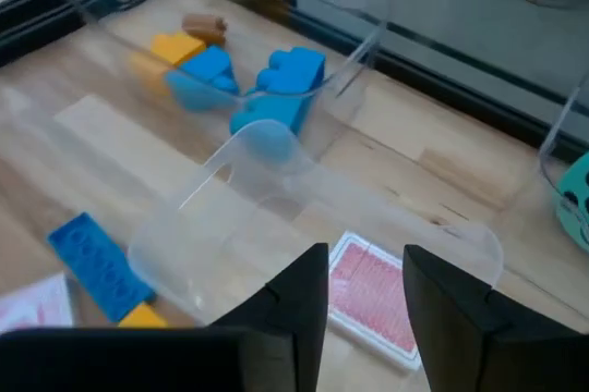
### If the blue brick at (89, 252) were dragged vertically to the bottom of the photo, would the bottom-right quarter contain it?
No.

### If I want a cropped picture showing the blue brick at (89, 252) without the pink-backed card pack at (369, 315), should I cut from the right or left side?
Right.

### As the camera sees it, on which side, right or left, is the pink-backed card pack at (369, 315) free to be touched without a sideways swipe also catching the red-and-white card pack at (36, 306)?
Right.

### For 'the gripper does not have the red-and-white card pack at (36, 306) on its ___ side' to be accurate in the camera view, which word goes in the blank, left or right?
Right.

